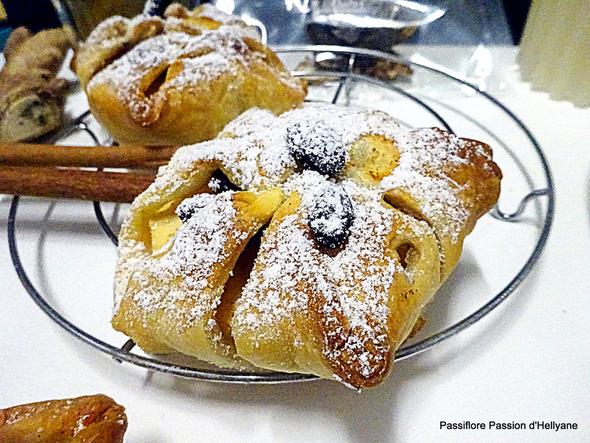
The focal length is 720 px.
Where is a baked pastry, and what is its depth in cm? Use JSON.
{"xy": [298, 242], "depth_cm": 19.0}
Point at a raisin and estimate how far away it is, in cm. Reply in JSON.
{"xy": [330, 216], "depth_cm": 19.0}
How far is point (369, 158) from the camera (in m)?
0.213
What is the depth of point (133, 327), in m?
0.200
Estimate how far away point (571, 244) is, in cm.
24.5
